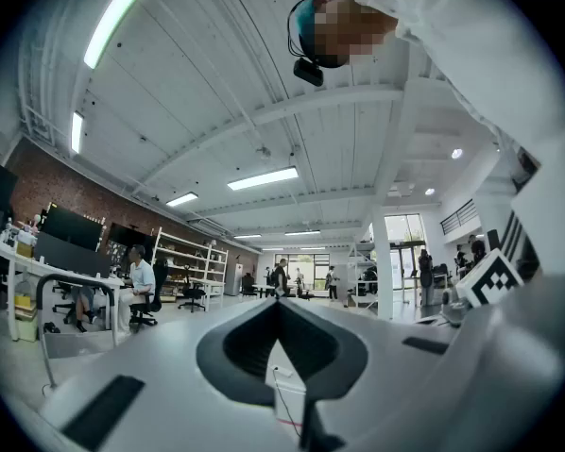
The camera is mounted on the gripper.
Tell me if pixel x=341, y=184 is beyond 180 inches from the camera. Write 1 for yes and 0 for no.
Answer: 0
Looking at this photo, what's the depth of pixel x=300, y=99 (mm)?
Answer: Approx. 1153 millimeters.
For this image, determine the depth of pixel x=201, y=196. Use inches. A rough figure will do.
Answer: Approx. 129 inches.
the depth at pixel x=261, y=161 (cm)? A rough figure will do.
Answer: Approx. 220 centimeters.
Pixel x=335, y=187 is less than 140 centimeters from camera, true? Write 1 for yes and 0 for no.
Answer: 0
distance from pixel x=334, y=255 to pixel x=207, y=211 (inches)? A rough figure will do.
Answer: Approx. 173 inches.
